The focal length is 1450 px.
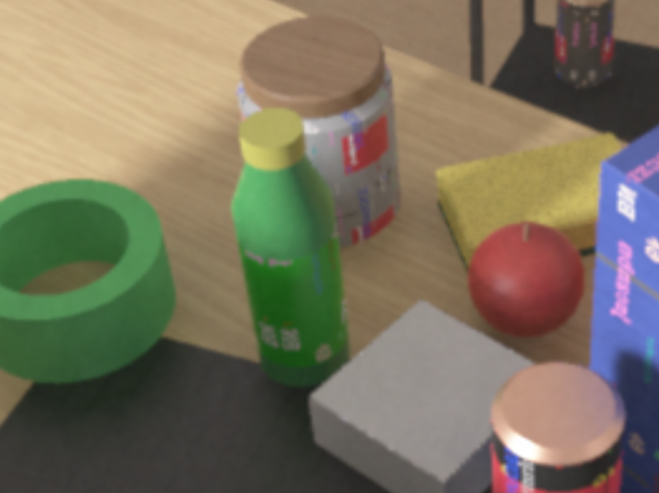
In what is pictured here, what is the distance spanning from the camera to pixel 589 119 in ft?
5.762

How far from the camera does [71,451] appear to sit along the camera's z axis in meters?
0.750

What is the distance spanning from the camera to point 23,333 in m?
0.762

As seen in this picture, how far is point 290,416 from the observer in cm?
75.3
